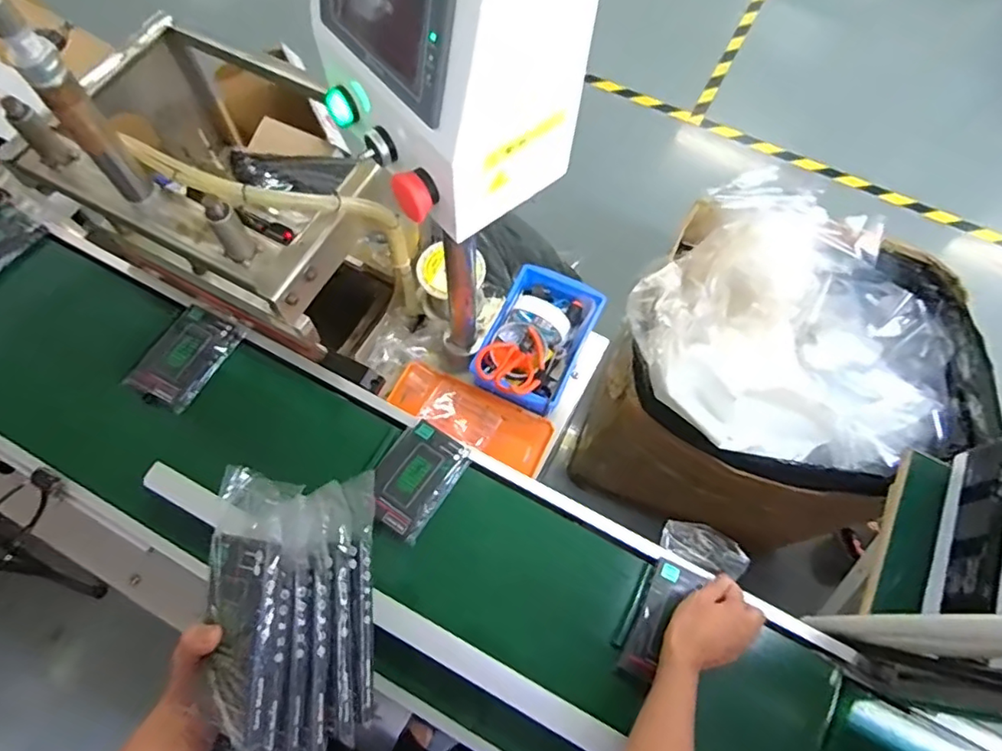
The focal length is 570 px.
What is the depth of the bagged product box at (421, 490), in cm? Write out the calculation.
Edge pixels: (446, 434), (381, 524)
Physical size ≈ 14.0 cm
Size in the image = √((446 - 381)² + (524 - 434)²) = 111 px
Depth = focal length × physical size / size in the image = 570 × 14.0 / 111 = 71.9 cm
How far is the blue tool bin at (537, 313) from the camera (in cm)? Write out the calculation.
Edge pixels: (565, 275), (506, 399)
Physical size ≈ 20.5 cm
Size in the image = √((565 - 506)² + (399 - 275)²) = 137 px
Depth = focal length × physical size / size in the image = 570 × 20.5 / 137 = 85.3 cm
